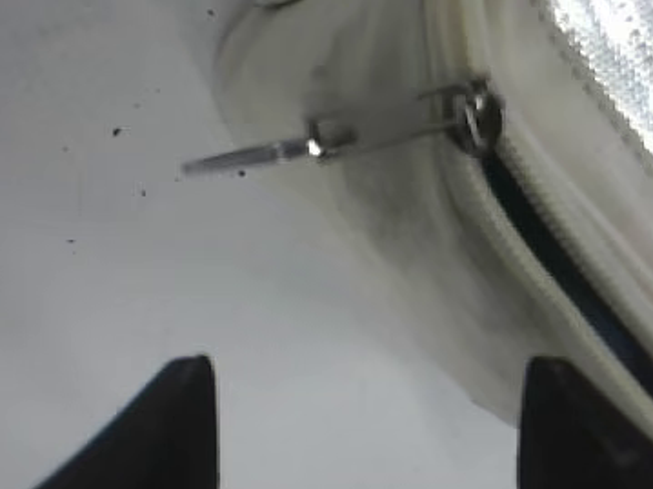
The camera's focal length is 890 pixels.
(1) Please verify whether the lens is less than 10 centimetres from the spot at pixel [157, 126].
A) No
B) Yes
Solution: A) No
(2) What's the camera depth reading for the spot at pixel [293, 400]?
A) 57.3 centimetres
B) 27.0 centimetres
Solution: B) 27.0 centimetres
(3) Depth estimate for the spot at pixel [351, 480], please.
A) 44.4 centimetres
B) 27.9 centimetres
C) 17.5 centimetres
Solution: B) 27.9 centimetres
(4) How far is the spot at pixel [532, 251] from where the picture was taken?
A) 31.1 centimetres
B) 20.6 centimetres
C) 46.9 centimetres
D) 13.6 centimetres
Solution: D) 13.6 centimetres
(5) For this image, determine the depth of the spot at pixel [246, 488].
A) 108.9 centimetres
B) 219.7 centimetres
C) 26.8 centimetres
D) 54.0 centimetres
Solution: C) 26.8 centimetres
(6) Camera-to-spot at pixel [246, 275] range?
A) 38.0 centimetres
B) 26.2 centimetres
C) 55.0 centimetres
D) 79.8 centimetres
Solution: B) 26.2 centimetres
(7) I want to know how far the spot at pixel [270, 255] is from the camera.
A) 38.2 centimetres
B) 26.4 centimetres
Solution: B) 26.4 centimetres
